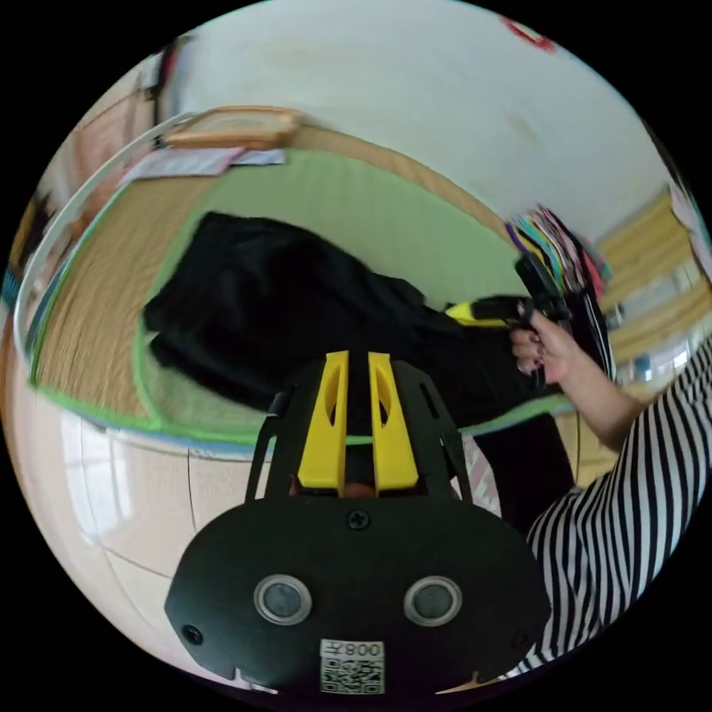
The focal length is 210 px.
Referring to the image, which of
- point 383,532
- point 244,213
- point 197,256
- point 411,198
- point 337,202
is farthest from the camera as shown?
point 411,198

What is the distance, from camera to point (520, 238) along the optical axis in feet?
2.525

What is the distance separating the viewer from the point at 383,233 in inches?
15.57

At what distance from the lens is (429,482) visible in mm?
60

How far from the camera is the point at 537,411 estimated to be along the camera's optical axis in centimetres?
44.7

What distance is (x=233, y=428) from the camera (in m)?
0.205

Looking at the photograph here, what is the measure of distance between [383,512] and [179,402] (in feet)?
0.816

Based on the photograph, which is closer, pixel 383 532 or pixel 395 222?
pixel 383 532

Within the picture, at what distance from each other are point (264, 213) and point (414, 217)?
380 millimetres

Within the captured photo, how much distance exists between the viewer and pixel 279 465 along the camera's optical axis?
0.212 feet

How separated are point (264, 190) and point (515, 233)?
1166 millimetres

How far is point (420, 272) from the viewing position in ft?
1.324

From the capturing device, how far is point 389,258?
37.9 centimetres

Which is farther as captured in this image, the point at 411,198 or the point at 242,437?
the point at 411,198

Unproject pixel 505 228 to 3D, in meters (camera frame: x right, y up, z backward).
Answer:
(0.791, 0.736, -0.824)

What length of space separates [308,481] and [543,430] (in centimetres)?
65.2

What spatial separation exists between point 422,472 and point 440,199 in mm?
845

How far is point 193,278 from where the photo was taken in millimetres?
175

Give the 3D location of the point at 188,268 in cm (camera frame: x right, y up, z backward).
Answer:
(-19.0, 10.6, -17.1)

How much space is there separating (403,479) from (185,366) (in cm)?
22.5

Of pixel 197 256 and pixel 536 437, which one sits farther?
pixel 536 437

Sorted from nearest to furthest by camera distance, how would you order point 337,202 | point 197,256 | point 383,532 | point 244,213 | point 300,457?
point 383,532 → point 300,457 → point 197,256 → point 244,213 → point 337,202

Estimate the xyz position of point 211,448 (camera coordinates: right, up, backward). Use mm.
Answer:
(-170, -96, -192)
